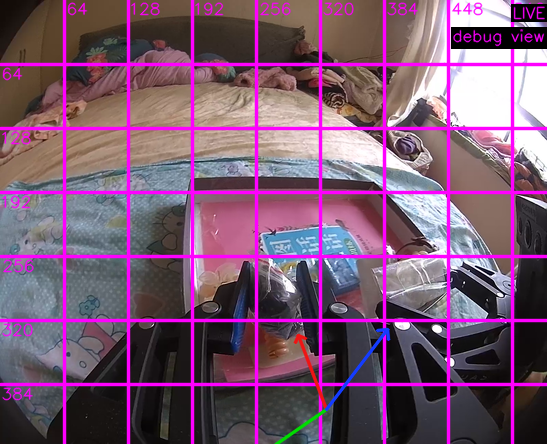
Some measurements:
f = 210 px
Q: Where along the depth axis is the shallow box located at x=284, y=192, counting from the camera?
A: 29.6 centimetres
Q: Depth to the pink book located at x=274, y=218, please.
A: 26.9 centimetres
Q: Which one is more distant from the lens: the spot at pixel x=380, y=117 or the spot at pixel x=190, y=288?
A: The spot at pixel x=380, y=117
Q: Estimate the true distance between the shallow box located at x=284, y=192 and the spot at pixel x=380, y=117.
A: 166.1 centimetres
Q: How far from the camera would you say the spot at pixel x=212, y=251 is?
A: 21.3 centimetres
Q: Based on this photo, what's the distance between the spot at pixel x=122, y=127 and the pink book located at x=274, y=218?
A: 51.2 centimetres
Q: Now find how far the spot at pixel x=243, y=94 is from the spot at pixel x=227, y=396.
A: 109.5 centimetres
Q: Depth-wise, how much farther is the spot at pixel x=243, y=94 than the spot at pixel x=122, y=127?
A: 47.9 centimetres
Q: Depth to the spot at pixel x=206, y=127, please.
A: 47.5 centimetres
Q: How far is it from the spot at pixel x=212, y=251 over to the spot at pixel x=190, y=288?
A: 6.9 centimetres
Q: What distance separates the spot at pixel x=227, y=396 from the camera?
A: 10.6 centimetres
